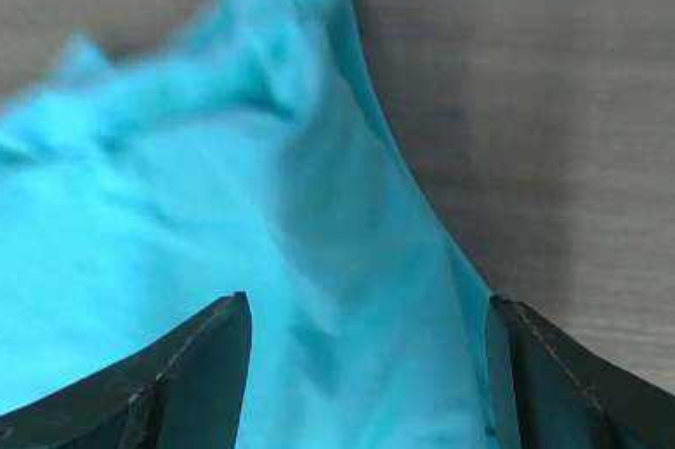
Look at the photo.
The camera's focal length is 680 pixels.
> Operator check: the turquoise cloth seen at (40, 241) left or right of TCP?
Left.
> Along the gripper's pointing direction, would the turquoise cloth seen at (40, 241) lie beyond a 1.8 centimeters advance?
Yes.
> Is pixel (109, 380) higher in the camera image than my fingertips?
No.
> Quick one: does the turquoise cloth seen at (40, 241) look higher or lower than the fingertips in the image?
Higher.
